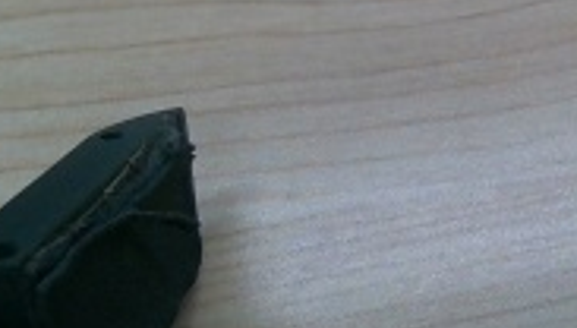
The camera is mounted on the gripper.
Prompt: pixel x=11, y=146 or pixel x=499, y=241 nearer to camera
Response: pixel x=499, y=241

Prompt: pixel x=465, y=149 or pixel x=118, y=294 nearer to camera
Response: pixel x=118, y=294

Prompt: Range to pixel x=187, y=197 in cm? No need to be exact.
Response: 9

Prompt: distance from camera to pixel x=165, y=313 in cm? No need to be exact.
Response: 9

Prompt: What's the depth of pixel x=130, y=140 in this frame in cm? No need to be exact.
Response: 9

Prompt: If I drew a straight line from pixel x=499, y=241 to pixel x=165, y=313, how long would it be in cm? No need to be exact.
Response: 5

